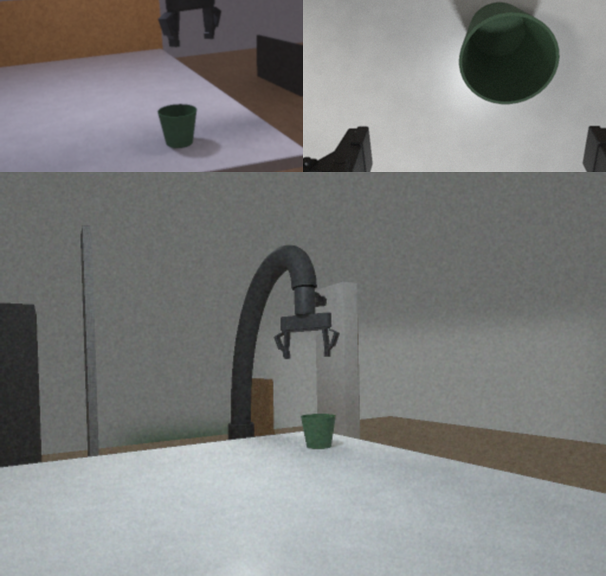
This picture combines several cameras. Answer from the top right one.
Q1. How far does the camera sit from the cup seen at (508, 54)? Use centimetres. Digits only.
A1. 41.6

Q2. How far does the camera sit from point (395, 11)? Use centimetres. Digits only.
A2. 39.6

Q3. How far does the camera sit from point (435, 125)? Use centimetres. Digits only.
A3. 46.7

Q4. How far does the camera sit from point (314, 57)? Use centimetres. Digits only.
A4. 42.0

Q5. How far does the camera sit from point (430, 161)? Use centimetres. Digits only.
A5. 49.4

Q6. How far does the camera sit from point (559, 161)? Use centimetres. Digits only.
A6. 49.8

